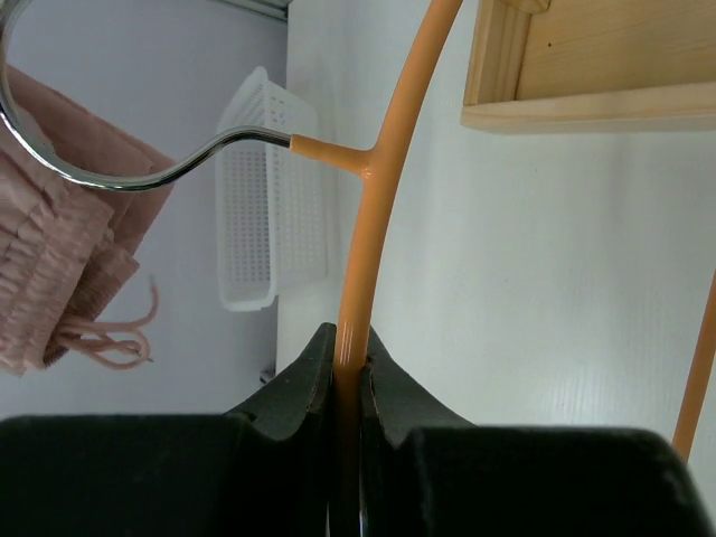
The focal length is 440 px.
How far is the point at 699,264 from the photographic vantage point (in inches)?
10.64

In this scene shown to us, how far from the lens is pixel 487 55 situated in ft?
1.144

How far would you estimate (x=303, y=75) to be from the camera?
29.33 inches

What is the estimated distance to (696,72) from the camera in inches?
10.47

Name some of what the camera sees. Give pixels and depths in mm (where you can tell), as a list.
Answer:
- hanger [356, 291]
- basket [274, 201]: 597 mm

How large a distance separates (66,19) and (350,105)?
1.579 feet

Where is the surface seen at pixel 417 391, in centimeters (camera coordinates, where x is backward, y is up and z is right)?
(-9.4, -2.5, 1.3)

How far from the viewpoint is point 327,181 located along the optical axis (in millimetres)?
671

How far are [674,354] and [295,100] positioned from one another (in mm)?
566

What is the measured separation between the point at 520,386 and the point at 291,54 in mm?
689

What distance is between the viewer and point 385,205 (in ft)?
0.357

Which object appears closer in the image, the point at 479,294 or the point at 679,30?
the point at 679,30

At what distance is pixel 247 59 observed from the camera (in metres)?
0.842

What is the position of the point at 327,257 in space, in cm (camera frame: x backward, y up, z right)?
(-66.8, 2.2, -4.7)

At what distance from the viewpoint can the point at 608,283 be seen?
0.317 meters

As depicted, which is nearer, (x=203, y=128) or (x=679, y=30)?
(x=679, y=30)

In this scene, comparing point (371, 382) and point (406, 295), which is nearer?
point (371, 382)

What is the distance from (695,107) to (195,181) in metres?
0.761
